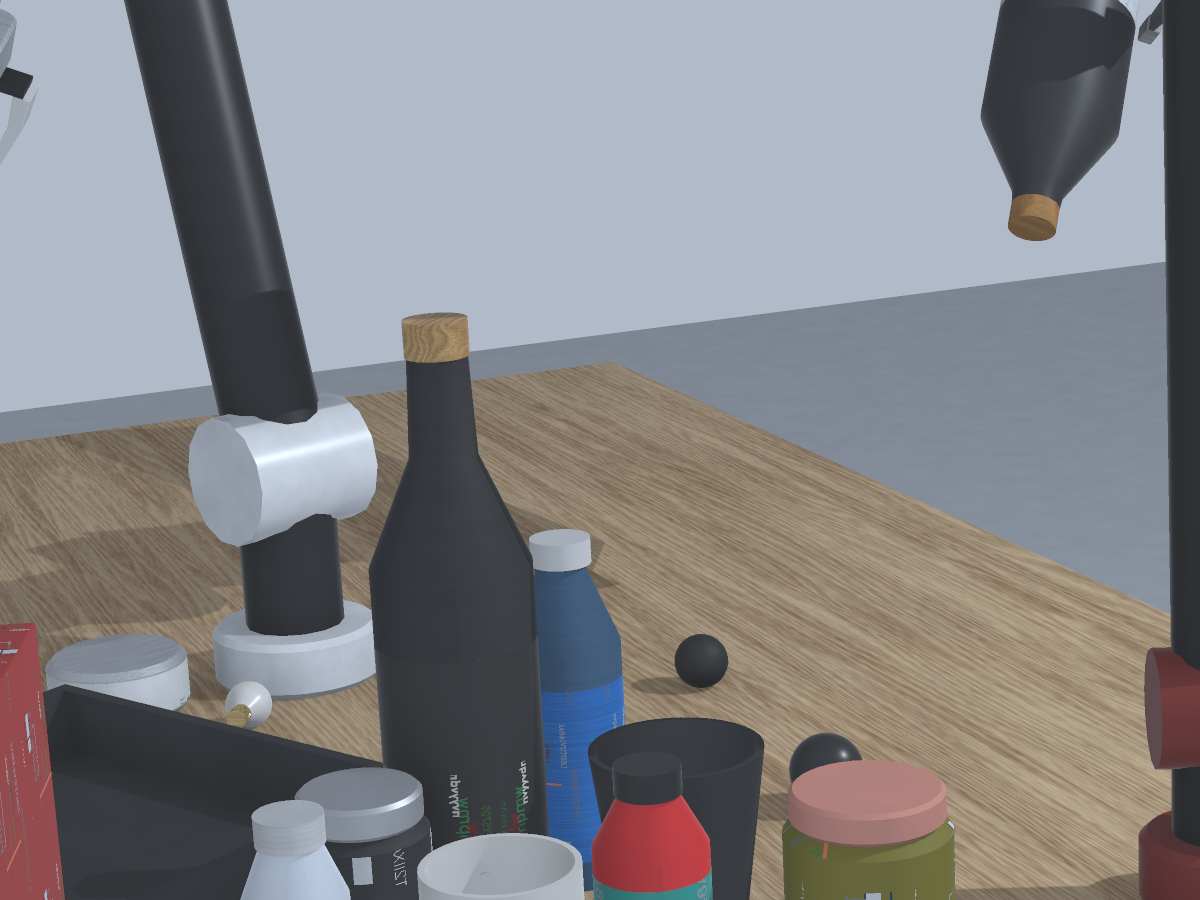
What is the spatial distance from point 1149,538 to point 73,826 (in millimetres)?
3170

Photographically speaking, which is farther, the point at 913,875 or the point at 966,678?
the point at 966,678

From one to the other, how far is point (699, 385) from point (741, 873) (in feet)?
14.629

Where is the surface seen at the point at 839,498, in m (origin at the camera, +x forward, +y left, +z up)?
(2.015, -0.182, -0.037)

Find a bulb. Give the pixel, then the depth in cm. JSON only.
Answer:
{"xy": [248, 705], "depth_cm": 155.8}

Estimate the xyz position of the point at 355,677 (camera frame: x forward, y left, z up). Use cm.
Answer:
(163.4, 15.1, -14.0)

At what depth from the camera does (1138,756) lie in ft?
4.773

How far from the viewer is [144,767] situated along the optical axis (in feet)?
4.929

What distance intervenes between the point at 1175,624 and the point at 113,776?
61.3cm

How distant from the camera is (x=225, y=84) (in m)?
1.605

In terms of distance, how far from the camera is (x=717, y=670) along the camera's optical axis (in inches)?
62.58

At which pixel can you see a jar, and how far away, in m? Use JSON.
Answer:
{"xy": [373, 829], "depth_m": 1.158}

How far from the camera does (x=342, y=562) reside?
1.913 metres

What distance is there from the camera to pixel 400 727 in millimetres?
1213

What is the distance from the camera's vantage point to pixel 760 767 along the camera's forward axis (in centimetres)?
122.3

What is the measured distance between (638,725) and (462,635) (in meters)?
0.119

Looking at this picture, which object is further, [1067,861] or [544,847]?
[1067,861]

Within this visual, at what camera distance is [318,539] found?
162.6 centimetres

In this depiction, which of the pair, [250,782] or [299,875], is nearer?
[299,875]
